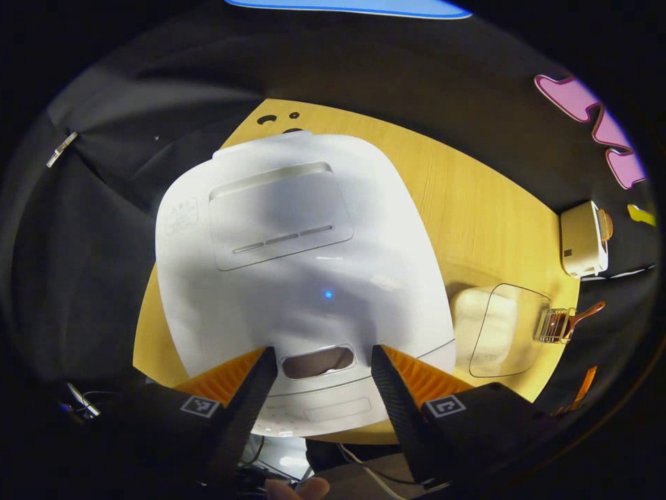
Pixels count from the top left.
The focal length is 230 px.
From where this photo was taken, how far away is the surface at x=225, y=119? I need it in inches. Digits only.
18
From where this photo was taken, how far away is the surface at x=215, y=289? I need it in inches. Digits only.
6
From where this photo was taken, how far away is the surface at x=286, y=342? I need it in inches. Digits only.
5
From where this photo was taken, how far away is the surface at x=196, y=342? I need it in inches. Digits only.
5
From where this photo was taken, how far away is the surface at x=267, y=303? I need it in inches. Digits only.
6
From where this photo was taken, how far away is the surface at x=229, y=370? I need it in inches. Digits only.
4
